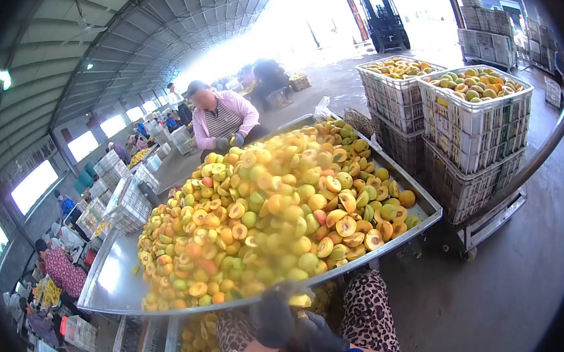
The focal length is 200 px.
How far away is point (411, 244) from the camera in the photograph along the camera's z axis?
856 millimetres

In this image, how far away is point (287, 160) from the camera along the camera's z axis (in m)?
0.793

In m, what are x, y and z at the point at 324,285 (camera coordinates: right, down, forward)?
(0.173, 0.437, 0.715)

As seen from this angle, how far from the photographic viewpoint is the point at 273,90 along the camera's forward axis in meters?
3.674

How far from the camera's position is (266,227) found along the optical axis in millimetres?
706

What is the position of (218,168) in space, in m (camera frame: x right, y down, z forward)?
(-0.297, -0.037, 0.911)

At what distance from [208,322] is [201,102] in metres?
1.487

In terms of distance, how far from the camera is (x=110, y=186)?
3.028 meters

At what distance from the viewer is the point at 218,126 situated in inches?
60.47

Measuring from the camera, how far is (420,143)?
0.821 metres

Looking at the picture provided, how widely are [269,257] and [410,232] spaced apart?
449 millimetres

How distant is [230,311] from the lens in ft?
1.764

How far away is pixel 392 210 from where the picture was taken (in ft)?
1.831

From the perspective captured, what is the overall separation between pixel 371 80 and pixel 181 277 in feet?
4.401

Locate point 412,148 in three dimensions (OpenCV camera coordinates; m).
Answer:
(0.654, -0.137, 0.859)

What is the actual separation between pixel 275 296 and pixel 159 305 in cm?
67.7
